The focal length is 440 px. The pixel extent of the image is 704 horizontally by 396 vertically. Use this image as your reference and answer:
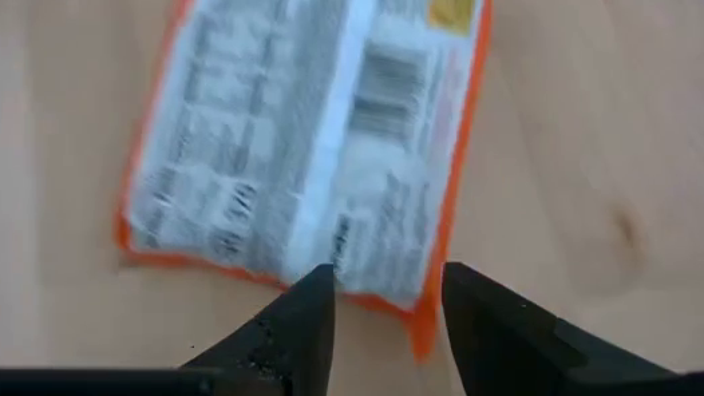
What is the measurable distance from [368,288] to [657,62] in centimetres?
14.3

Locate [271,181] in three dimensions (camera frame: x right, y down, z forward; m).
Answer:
(-0.026, -0.005, 0.138)

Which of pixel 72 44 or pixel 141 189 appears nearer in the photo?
pixel 141 189

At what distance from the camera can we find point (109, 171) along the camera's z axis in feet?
0.571

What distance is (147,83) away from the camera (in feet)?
0.596

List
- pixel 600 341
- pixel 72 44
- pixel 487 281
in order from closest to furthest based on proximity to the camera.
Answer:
pixel 600 341, pixel 487 281, pixel 72 44

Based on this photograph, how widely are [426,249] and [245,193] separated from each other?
0.194 ft

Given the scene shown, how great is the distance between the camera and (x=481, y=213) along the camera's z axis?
159 millimetres

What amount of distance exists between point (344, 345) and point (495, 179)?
8.2cm

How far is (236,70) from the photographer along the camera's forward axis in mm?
146

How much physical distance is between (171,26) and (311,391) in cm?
17.3

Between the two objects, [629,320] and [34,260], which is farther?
[34,260]

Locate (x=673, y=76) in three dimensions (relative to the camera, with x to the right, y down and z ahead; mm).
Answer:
(123, -46, 166)

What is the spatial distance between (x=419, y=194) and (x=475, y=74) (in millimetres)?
67

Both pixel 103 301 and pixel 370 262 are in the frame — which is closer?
pixel 370 262

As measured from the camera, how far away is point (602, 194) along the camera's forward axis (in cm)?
15.8

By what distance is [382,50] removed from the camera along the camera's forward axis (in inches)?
5.63

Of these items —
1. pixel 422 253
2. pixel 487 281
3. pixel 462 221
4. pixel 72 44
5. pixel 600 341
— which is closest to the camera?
pixel 600 341

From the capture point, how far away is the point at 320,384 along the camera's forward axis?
0.081 metres

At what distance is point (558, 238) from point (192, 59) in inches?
5.65

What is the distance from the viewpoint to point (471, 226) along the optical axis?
0.520 feet

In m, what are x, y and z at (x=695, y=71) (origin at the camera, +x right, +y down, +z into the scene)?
(0.131, -0.048, 0.166)

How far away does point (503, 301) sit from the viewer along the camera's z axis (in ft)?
0.265
